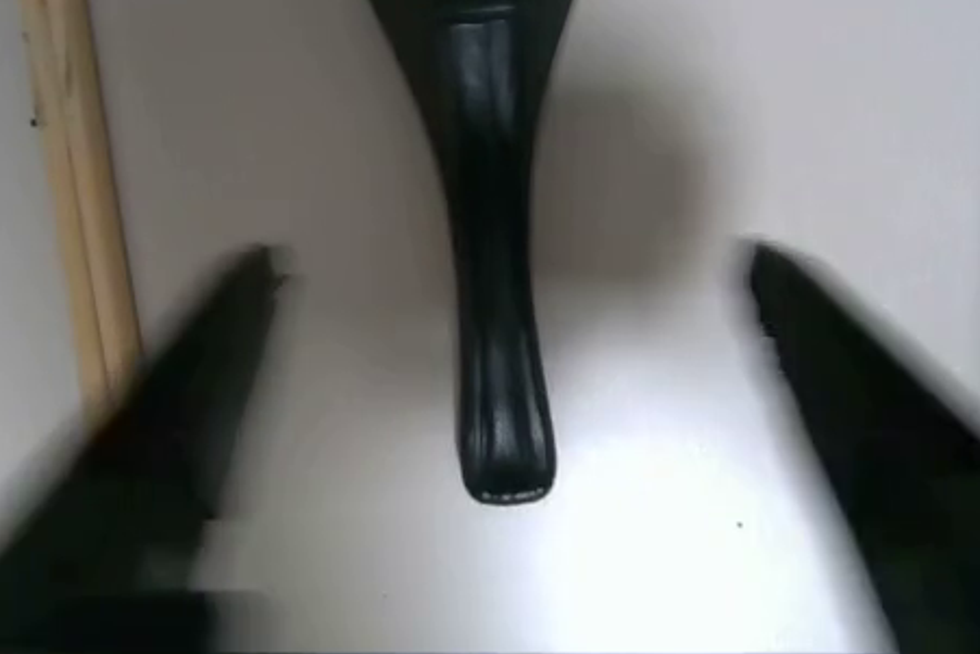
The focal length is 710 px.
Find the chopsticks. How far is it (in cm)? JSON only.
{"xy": [74, 170], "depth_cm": 17.4}
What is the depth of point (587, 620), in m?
0.203
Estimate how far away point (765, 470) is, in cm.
18.7
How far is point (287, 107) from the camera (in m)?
0.170
